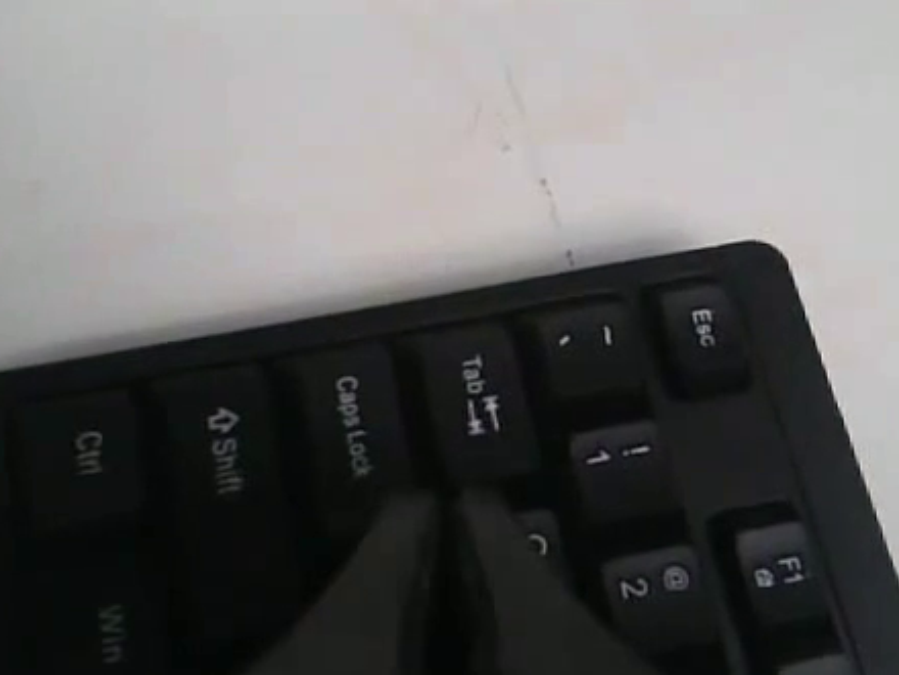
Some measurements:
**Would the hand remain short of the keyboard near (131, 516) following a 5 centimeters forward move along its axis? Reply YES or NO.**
NO

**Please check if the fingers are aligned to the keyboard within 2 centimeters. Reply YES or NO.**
NO

